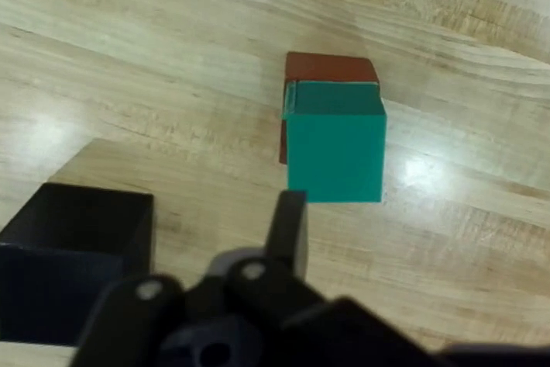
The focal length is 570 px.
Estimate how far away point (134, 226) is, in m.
0.327
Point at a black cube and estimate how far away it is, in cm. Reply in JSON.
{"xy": [74, 242], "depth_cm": 30.4}
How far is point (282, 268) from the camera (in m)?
0.116
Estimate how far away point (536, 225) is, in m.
0.392
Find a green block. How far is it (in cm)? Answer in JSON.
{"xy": [332, 110], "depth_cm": 25.1}
